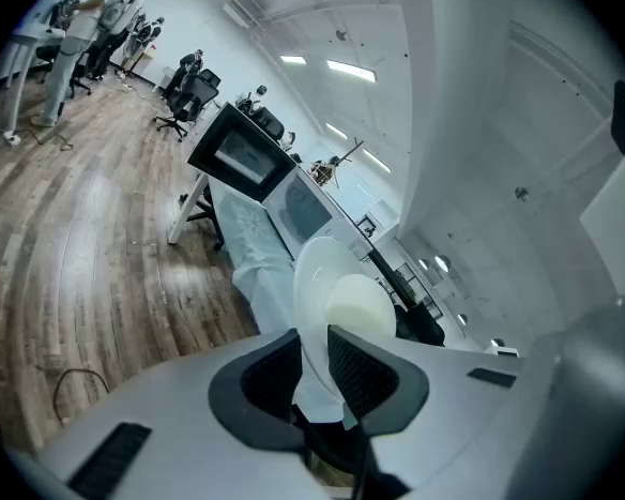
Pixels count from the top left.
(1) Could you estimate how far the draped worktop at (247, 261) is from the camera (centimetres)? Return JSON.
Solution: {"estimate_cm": 45.8}
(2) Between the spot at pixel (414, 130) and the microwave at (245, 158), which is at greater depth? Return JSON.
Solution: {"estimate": "spot at pixel (414, 130)"}
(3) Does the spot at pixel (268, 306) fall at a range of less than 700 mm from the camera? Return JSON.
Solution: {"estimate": true}
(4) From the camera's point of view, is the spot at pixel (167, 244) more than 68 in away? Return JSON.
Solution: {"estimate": false}
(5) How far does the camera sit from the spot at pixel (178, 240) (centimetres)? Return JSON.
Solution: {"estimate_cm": 101.9}
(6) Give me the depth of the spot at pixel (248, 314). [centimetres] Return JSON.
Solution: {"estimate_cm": 113.2}
